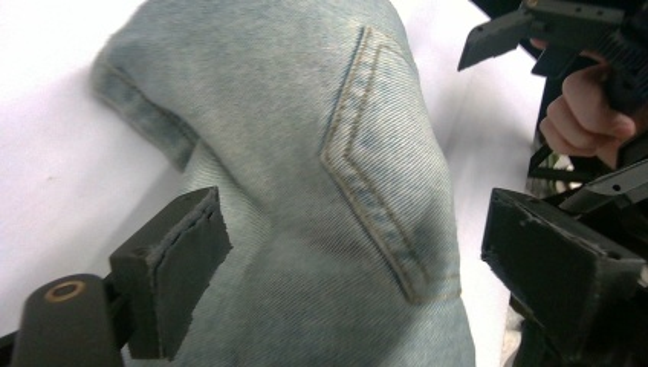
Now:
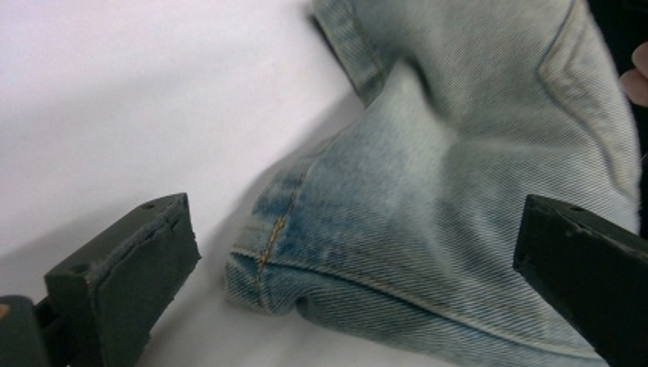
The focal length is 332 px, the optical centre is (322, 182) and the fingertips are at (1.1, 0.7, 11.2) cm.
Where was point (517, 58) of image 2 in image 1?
[299, 140]
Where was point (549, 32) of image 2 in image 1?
[326, 103]
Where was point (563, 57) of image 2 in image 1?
[342, 138]
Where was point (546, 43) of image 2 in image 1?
[324, 118]
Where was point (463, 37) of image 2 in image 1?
[240, 115]
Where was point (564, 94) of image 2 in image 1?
[350, 187]
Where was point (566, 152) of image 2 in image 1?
[353, 272]
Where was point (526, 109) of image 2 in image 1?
[321, 202]
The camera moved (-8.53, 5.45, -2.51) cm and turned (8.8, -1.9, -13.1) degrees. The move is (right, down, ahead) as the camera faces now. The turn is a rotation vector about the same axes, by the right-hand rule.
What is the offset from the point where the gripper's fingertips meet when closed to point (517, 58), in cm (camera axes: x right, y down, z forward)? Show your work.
Same point in image 1: (299, 140)
Lens distortion: small
Corrected for the turn = (299, 140) rotated by (-8.8, 1.9, 13.1) degrees = (314, 188)
Disparity in x = 314 - 517 = -203 px
Pixels from centre = 314 - 322 = -8 px
Depth = (focal length * move right - pixels from centre * move ahead) / disparity = (332 * (-8.53) - (-8) * (-2.51)) / (-203) = (-2831.96 - 20.08) / (-203) = -2852.04 / (-203) = 14.0 cm
Right of the camera = (x - centre x) * depth / focal length = (517 - 322) * 14.0 / 332 = 8.2 cm
Down from the camera = (y - centre y) * depth / focal length = (58 - 182) * 14.0 / 332 = -5.2 cm
Offset = (right, down, depth) - fingertips = (8.2, -5.2, 14.0) - (1.1, 0.7, 11.2) = (7.1, -5.9, 2.8) cm
Would the fingertips close on that exact spot? no
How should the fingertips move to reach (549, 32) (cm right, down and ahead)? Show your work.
Same point in image 1: (326, 103)
Lens distortion: small
Corrected for the turn = (326, 103) rotated by (-8.8, 1.9, 13.1) degrees = (348, 159)
Disparity in x = 348 - 549 = -201 px
Pixels from centre = 348 - 322 = 26 px
Depth = (focal length * move right - pixels from centre * move ahead) / disparity = (332 * (-8.53) - 26 * (-2.51)) / (-201) = (-2831.96 - (-65.26)) / (-201) = -2766.7 / (-201) = 13.8 cm
Right of the camera: about 9.6 cm
Down from the camera: about -6.3 cm
Offset = (right, down, depth) - fingertips = (9.6, -6.3, 13.8) - (1.1, 0.7, 11.2) = (8.5, -7.0, 2.6) cm
Would the fingertips close on that exact spot? no
